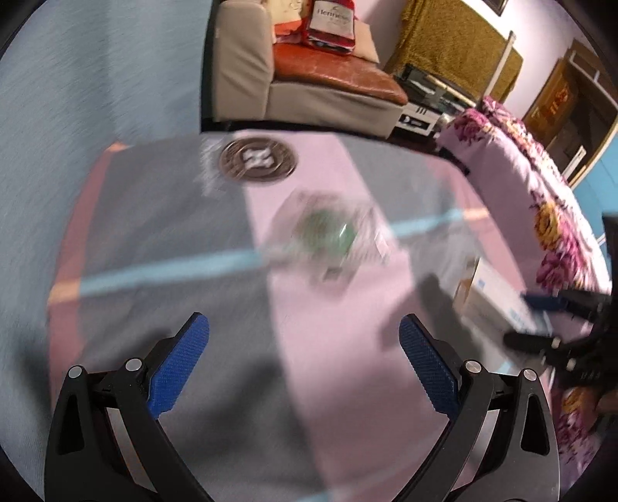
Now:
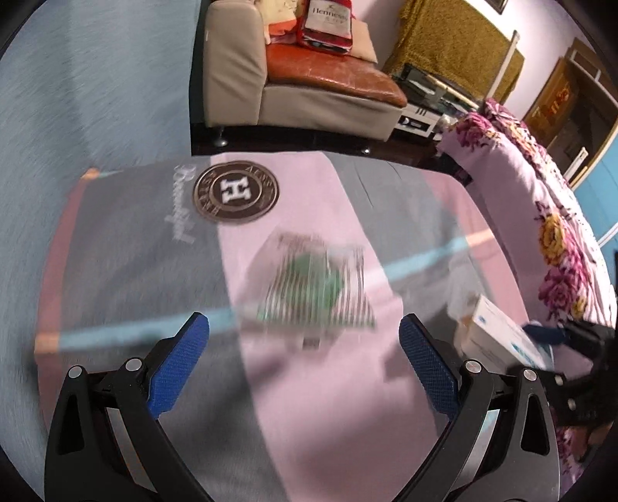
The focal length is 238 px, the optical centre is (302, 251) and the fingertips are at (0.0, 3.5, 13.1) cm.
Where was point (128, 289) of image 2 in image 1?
[157, 235]
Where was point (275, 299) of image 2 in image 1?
[297, 243]
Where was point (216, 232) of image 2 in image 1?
[242, 190]
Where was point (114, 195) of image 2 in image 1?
[143, 161]
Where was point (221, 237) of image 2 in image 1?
[246, 194]
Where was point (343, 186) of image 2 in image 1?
[353, 160]
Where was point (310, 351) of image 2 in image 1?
[330, 286]
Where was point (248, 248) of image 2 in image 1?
[272, 203]
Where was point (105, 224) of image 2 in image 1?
[134, 184]
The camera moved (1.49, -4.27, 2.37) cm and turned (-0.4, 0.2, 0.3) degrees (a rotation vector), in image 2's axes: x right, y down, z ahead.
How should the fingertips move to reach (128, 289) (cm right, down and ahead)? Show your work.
Same point in image 1: (157, 235)
Lens distortion: too large to triangulate
Estimated depth ≈ 14.5 cm
Right of the camera ≈ -13.4 cm
Down from the camera ≈ 2.9 cm
Offset = (right, down, depth) - fingertips = (-13.4, 2.9, 14.5) - (0.0, 3.5, 13.1) = (-13.4, -0.6, 1.4) cm
Would the fingertips close on that exact spot? no
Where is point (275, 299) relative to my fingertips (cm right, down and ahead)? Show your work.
Same point in image 1: (297, 243)
Lens distortion: small
With the camera's turn undone = (297, 243) rotated by (0.4, -0.2, -0.3) degrees = (296, 241)
Shift in y = 241 - 299 = -58 px
Pixels from centre = 241 - 251 = -10 px
Depth = (focal length * move down - pixels from centre * move ahead) / shift = (238 * (-4.27) - (-10) * 2.37) / (-58) = (-1016.26 - (-23.7)) / (-58) = -992.56 / (-58) = 17.1 cm
Right of the camera = (x - centre x) * depth / focal length = (275 - 302) * 17.1 / 238 = -1.9 cm
Down from the camera = (y - centre y) * depth / focal length = (299 - 251) * 17.1 / 238 = 3.4 cm
Offset = (right, down, depth) - fingertips = (-1.9, 3.4, 17.1) - (0.0, 3.5, 13.1) = (-1.9, -0.1, 4.0) cm
Would the fingertips close on that exact spot? no
